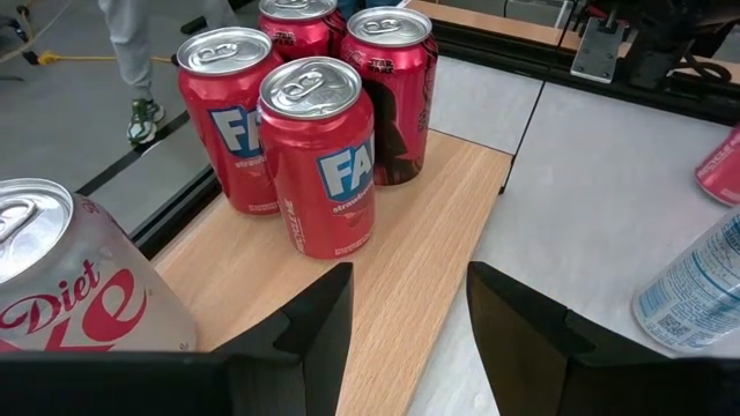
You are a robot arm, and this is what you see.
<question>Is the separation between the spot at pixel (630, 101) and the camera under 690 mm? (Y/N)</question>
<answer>Y.</answer>
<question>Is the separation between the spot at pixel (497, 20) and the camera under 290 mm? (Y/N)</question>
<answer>N.</answer>
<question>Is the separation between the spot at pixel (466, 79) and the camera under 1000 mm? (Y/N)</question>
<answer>Y.</answer>
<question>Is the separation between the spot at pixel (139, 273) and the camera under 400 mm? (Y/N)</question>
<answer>Y.</answer>
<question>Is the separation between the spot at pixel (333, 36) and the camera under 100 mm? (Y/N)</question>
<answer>N.</answer>
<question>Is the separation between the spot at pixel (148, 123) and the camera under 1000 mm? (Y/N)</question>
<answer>N.</answer>
